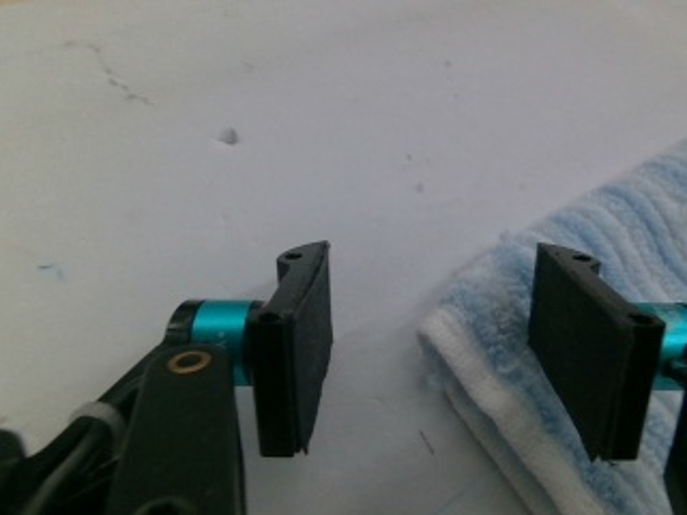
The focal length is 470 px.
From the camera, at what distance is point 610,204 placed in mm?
114

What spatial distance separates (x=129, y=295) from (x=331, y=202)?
56 mm

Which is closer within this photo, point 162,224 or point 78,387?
point 78,387

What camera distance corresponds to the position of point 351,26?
0.587 ft

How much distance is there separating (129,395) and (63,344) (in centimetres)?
4.8

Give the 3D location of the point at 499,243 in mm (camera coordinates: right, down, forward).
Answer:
(43, -4, 126)

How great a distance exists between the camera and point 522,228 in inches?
5.10

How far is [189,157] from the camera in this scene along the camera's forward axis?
140 millimetres

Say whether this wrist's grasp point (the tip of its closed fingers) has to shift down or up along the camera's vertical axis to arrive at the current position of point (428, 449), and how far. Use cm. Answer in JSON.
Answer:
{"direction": "down", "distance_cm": 3.3}

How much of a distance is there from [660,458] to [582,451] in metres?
0.015

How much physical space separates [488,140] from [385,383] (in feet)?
0.290

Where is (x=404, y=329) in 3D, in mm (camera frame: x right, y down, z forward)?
(15, 17, 113)

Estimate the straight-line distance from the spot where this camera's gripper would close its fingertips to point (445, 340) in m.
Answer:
0.015

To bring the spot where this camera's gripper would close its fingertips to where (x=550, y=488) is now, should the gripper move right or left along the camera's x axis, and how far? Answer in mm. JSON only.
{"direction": "right", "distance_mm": 22}

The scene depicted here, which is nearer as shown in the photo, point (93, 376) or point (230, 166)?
point (93, 376)

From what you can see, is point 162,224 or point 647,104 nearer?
point 162,224

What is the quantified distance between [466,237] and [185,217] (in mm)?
76

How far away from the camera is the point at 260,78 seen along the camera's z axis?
0.160 meters

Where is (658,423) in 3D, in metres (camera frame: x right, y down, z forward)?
(0.061, 0.032, 0.084)

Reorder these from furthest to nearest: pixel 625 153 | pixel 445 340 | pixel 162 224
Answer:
pixel 625 153 > pixel 162 224 > pixel 445 340

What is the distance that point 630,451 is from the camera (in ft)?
0.213

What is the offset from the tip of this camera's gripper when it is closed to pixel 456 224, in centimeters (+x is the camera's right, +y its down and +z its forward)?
(1.2, -1.7, 1.8)

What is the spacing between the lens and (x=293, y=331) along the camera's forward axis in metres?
0.070

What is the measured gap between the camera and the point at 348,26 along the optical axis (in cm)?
17.9

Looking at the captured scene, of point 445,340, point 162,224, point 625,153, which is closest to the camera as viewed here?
point 445,340

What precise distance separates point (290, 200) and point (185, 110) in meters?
0.049

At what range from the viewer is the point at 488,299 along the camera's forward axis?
0.096m
